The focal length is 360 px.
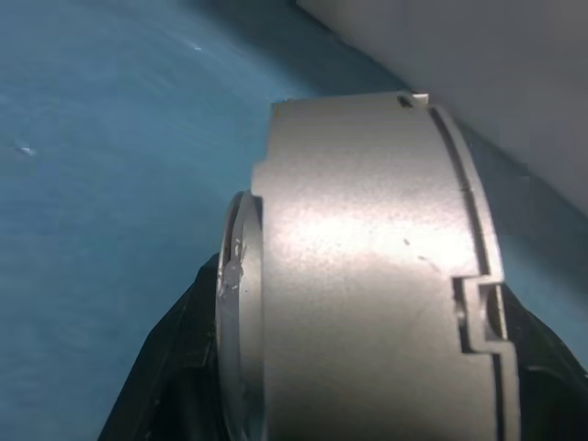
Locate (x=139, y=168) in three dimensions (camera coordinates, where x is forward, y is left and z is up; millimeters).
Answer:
(174, 76, 27)

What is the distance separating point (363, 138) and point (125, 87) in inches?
7.67

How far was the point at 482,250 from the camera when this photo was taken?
0.060 meters

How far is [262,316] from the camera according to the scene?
2.43 inches

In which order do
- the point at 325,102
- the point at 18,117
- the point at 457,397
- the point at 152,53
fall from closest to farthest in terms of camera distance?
the point at 457,397
the point at 325,102
the point at 18,117
the point at 152,53

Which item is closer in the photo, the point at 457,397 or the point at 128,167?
the point at 457,397

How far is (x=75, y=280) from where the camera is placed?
0.411 feet

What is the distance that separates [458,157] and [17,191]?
156 mm

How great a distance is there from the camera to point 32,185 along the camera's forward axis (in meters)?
0.142

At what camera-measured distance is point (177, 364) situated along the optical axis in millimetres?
62

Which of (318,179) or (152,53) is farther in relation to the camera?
(152,53)

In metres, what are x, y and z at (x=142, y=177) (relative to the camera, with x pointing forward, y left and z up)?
(0.172, 0.074, 0.022)

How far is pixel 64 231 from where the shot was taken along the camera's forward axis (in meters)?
0.136

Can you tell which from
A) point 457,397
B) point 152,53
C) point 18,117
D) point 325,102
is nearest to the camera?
point 457,397

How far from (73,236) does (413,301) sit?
0.130 m

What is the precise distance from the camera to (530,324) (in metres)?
0.072

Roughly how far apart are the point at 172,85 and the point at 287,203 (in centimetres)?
21.1

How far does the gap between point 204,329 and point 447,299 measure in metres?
0.044

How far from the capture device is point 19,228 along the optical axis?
128mm

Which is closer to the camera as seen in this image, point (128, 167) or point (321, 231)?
point (321, 231)

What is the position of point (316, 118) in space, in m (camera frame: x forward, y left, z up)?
(0.072, -0.004, 0.021)

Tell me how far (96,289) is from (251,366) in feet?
0.296

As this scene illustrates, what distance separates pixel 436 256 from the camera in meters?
0.060
